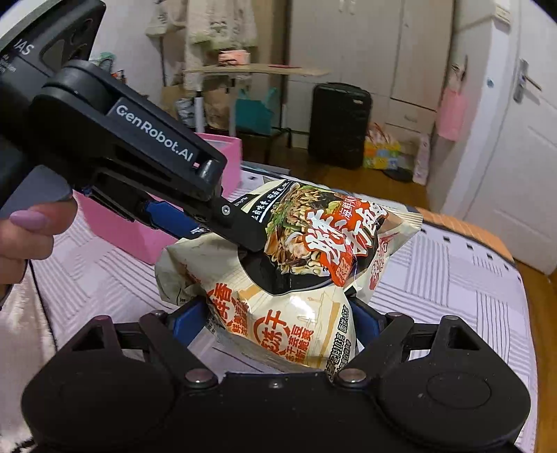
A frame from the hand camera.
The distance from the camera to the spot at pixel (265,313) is 10.7 centimetres.
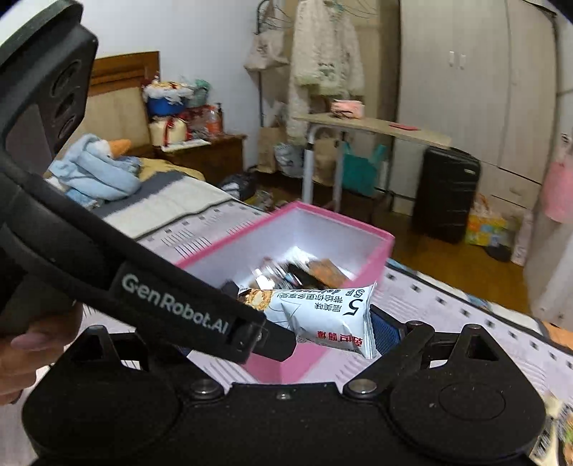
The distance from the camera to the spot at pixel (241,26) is 130.5 centimetres.
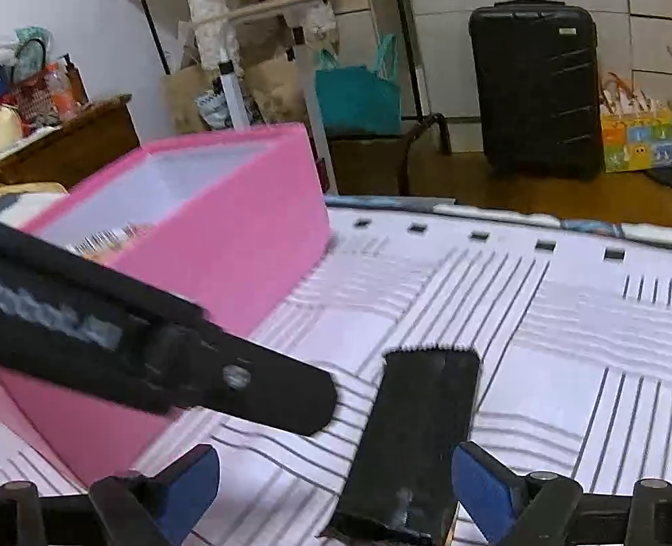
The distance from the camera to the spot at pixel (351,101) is 143.2 centimetres.
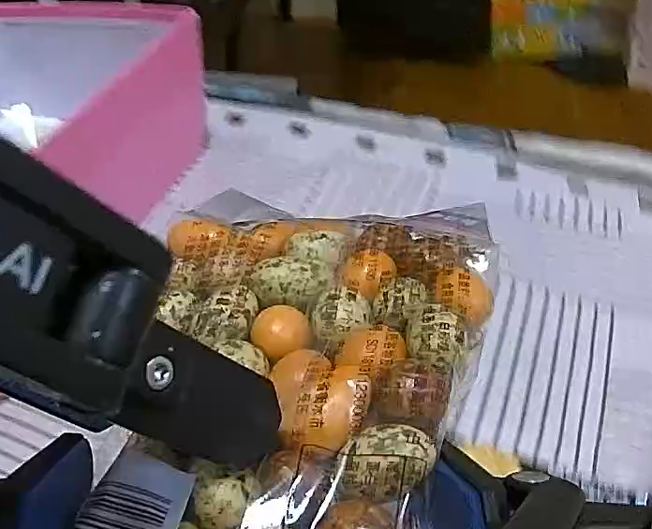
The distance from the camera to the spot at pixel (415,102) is 150.4 centimetres.
